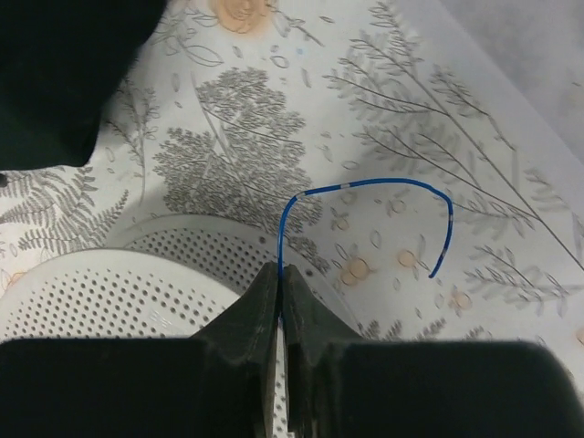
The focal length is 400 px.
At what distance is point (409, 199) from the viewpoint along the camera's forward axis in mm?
189

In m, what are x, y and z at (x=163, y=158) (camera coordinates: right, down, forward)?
(-0.071, -0.033, 0.216)

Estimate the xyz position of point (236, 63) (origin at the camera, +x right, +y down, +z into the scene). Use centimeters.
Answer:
(-2.7, -7.7, 19.4)

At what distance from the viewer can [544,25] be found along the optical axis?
6.25 inches

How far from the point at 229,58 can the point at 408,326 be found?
16.2 centimetres

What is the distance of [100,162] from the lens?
0.747ft

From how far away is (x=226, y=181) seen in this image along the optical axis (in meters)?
0.210

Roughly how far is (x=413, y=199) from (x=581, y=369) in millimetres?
113

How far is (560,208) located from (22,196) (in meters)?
0.301

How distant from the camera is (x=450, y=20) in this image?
0.167 metres

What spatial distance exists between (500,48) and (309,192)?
0.336ft

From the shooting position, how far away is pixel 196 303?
0.500 ft

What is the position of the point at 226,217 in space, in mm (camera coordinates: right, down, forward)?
(-36, -1, 215)

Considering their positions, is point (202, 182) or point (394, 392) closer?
point (394, 392)

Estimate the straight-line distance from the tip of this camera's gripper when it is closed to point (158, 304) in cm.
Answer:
5.2

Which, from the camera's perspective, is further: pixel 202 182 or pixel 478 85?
pixel 202 182

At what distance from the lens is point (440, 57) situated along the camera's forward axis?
17.2cm

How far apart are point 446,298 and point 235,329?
144 mm

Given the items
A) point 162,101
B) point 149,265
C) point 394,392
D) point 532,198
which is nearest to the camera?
point 394,392

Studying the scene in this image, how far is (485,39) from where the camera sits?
0.165 metres

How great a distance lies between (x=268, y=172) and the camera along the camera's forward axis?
0.667 feet

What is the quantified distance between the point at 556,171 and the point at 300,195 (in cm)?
11.3

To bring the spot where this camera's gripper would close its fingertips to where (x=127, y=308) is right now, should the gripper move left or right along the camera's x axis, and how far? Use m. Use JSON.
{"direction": "left", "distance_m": 0.064}

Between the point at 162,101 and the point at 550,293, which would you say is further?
the point at 162,101

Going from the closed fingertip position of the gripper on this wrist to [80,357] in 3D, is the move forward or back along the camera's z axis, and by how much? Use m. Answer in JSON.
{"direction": "back", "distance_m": 0.117}

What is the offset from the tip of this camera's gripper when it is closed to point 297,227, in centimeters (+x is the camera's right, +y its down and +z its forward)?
(0.7, -1.5, 5.7)

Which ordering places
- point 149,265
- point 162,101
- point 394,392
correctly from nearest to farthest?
1. point 394,392
2. point 149,265
3. point 162,101
